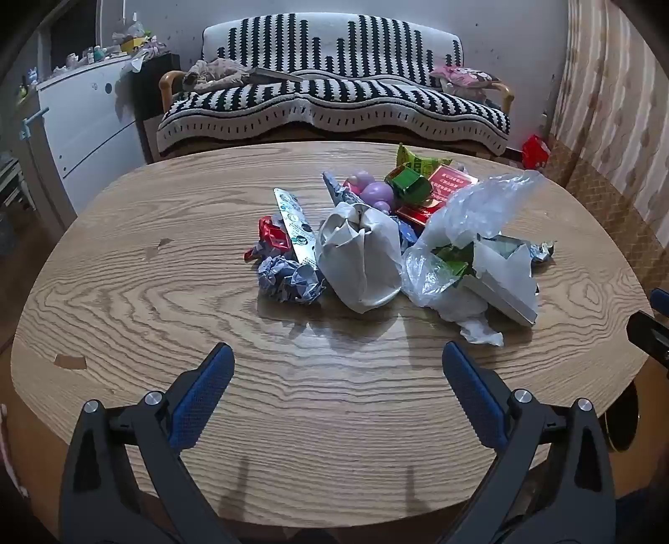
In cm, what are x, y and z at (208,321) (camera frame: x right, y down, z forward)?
(-10.7, 4.3, 19.5)

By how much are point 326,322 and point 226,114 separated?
983 mm

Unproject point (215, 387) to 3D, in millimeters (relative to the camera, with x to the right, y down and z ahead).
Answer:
(-49, 48, 89)

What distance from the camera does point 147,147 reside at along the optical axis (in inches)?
47.06

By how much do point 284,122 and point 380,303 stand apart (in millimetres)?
937

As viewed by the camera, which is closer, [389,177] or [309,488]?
[309,488]

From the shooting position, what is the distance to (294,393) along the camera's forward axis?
6.38 inches

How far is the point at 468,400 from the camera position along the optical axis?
0.080 m

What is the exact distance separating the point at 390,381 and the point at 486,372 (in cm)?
10.2

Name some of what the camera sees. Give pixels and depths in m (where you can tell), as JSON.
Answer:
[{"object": "crumpled grey paper bag", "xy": [359, 260], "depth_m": 0.179}, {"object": "clear plastic bag", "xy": [472, 218]}, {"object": "wooden table", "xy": [126, 293], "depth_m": 0.206}, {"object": "curtain", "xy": [606, 105]}, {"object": "torn white carton", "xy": [505, 285], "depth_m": 0.178}, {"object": "striped sofa", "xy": [335, 96], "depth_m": 0.838}]

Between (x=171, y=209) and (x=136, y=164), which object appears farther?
(x=136, y=164)

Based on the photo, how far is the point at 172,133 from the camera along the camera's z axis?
811 millimetres

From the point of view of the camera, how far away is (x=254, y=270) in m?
0.235

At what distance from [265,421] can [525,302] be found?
22.9 cm

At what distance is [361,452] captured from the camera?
136 millimetres

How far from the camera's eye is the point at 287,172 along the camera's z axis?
0.367 metres

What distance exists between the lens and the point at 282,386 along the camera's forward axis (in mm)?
165
